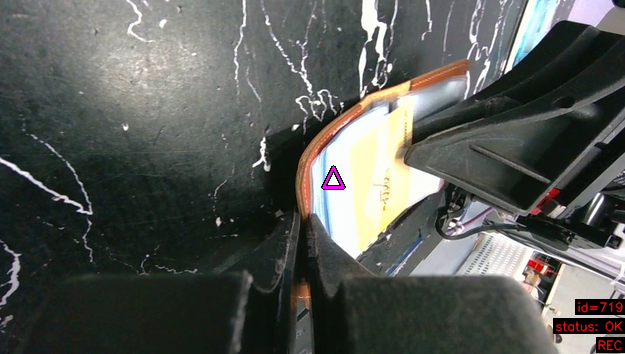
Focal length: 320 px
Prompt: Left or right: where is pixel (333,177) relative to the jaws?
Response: right

